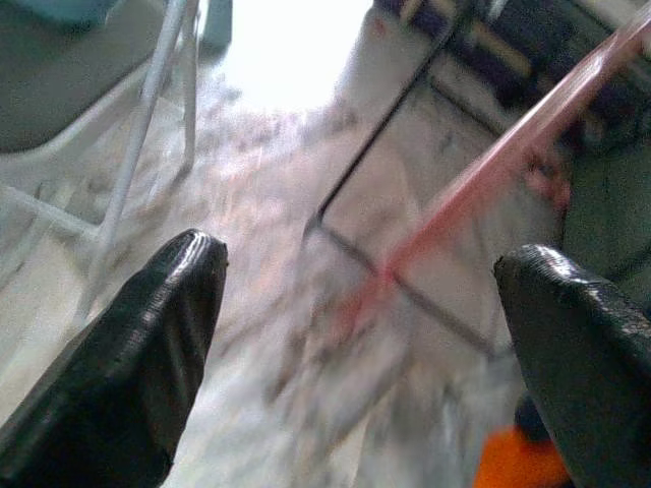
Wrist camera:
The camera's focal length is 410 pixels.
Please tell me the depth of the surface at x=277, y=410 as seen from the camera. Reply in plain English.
That's 75.5cm.
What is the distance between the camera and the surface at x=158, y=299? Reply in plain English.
Maybe 6.7cm.
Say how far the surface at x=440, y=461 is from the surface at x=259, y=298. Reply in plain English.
Best guess: 48.9cm.
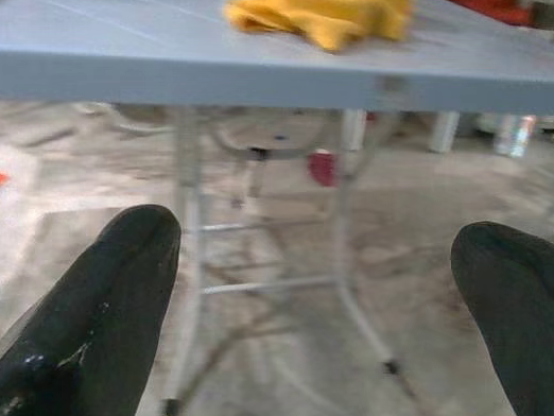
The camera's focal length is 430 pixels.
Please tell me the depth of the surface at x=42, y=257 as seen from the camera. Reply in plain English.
That's 113.0cm.
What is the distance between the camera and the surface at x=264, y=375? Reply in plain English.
Maybe 91.4cm.
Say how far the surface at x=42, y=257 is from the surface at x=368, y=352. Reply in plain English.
Best guess: 84.7cm.
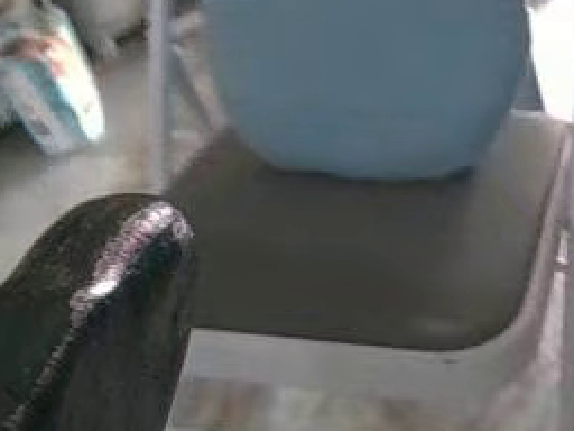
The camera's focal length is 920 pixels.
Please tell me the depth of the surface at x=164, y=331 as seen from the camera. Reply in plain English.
That's 9.5cm.
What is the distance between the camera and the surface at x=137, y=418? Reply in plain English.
Maybe 8.8cm.
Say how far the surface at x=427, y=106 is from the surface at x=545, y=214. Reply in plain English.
Best guess: 13.0cm.
